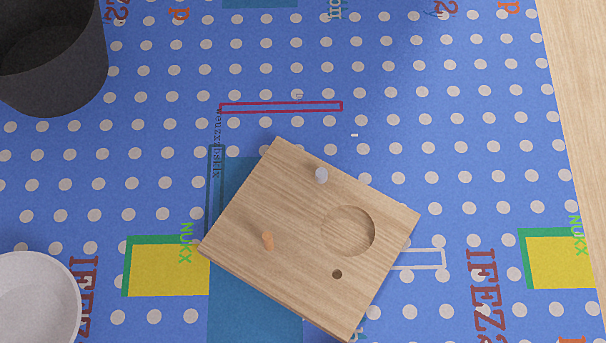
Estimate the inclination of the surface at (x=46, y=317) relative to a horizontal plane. 0°.
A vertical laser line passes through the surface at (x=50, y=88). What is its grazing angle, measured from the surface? 11°.
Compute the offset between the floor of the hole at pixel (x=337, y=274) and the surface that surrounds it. 0.6 centimetres.
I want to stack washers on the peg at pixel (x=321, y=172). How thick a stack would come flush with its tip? 1.1 centimetres.
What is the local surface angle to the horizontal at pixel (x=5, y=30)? 79°.
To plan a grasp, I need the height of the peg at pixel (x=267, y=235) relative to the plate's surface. 2.7 centimetres.
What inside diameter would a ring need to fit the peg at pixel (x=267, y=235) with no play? 0.8 centimetres.
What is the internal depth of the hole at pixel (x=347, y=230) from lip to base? 0.6 centimetres.
